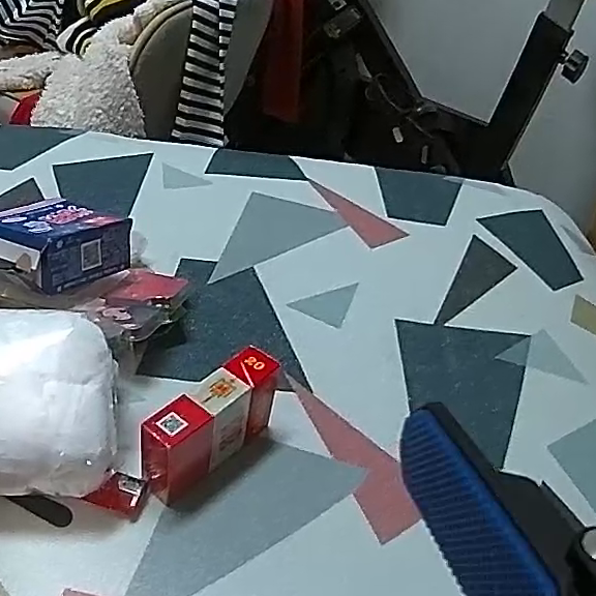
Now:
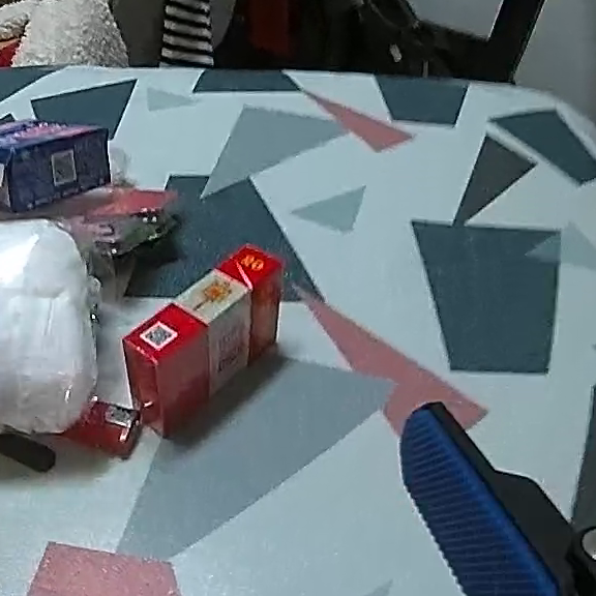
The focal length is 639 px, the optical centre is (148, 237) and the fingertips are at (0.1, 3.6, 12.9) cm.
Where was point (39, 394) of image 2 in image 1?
[68, 466]
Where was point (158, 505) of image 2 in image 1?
[161, 561]
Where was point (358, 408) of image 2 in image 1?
[335, 490]
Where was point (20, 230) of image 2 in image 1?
[55, 320]
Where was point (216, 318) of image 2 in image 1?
[221, 411]
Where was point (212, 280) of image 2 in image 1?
[219, 377]
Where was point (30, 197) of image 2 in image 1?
[60, 280]
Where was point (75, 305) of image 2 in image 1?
[102, 392]
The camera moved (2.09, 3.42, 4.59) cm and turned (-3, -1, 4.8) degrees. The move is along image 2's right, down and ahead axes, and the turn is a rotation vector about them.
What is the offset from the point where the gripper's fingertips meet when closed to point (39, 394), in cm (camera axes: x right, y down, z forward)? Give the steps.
Same point in image 1: (68, 466)
Lens distortion: significant, but it mostly cancels in the depth
Without the rotation = (68, 466) rotated by (3, 1, -4.8) degrees = (98, 434)
Disparity in x = 98 − 39 = 59 px
Pixels from centre = 98 − 148 = -50 px
Depth = (focal length × move right − pixels from centre × move ahead) ÷ disparity = (639 × 2.09 − (-50) × 4.59) ÷ 59 = (1335.51 − (-229.5)) ÷ 59 = 1565.01 ÷ 59 = 26.5 cm
Right of the camera ≈ -4.7 cm
Down from the camera ≈ 6.8 cm
Offset = (right, down, depth) − fingertips = (-4.7, 6.8, 26.5) − (0.1, 3.6, 12.9) = (-4.8, 3.2, 13.6) cm
Between the fingers? no
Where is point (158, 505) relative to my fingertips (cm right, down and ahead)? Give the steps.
Same point in image 1: (161, 561)
Lens distortion: too large to triangulate
Depth ≈ 26.6 cm
Right of the camera ≈ 0.5 cm
Down from the camera ≈ 11.9 cm
Offset = (right, down, depth) − fingertips = (0.5, 11.9, 26.6) − (0.1, 3.6, 12.9) = (0.4, 8.3, 13.7) cm
Between the fingers? no
